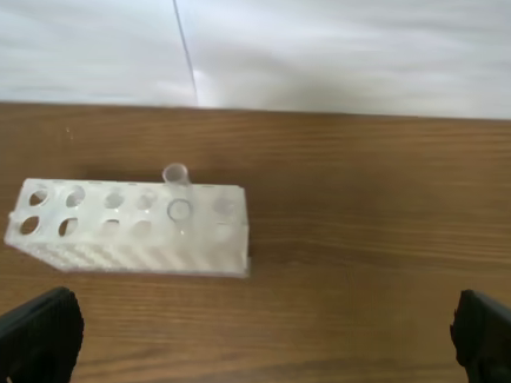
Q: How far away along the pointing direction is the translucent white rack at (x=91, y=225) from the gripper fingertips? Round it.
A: Looks like 17 centimeters.
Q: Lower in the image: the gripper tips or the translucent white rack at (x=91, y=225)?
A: The gripper tips are lower in the image.
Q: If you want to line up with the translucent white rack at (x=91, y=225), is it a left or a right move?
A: Should be left.
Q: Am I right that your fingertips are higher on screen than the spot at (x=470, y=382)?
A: Yes.
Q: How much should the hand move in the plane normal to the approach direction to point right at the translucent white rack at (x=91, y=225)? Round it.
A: Shift 14 centimeters to the left and 9 centimeters down.
